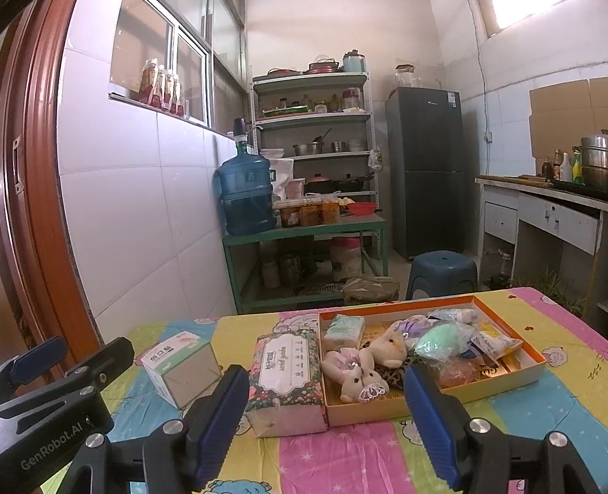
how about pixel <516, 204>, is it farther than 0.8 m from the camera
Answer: yes
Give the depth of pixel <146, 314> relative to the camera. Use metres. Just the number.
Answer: 0.677
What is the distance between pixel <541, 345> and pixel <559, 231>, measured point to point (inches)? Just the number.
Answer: 31.2
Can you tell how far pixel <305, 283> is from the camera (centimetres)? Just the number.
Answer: 201.6
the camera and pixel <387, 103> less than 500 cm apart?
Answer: yes
